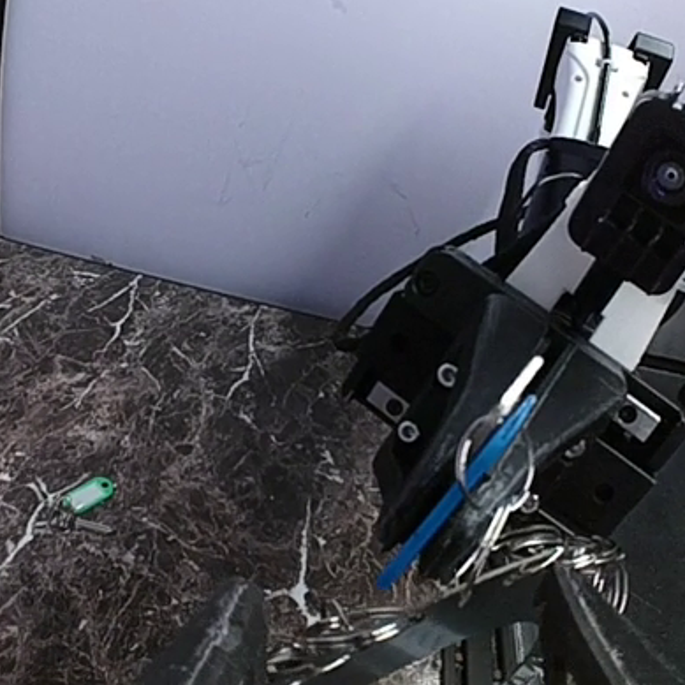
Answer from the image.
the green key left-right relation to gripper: left
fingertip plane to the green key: 0.27 meters
